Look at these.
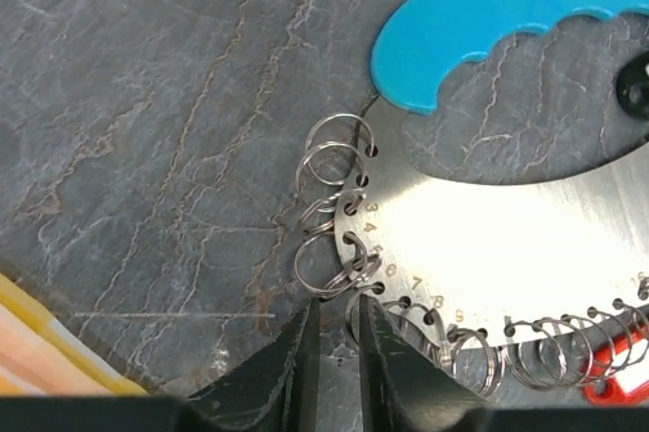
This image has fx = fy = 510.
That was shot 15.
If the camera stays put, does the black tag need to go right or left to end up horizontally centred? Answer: left
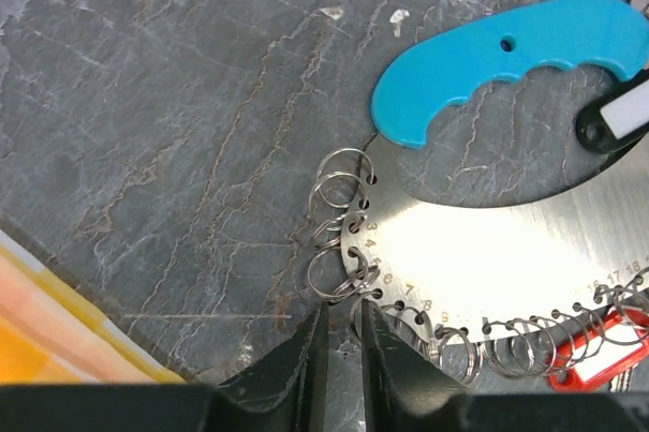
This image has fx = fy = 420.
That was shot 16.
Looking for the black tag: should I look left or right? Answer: right
